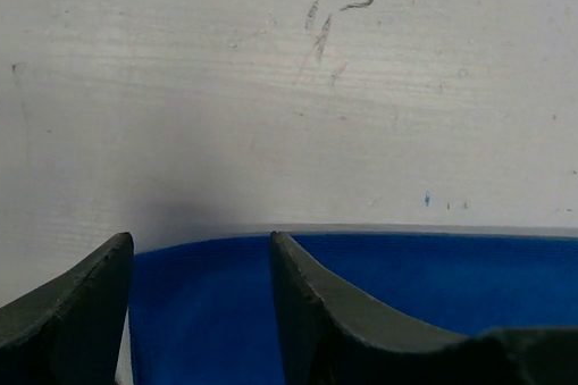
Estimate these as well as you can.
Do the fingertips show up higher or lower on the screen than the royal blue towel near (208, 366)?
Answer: higher
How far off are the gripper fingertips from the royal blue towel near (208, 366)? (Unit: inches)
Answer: 3 inches
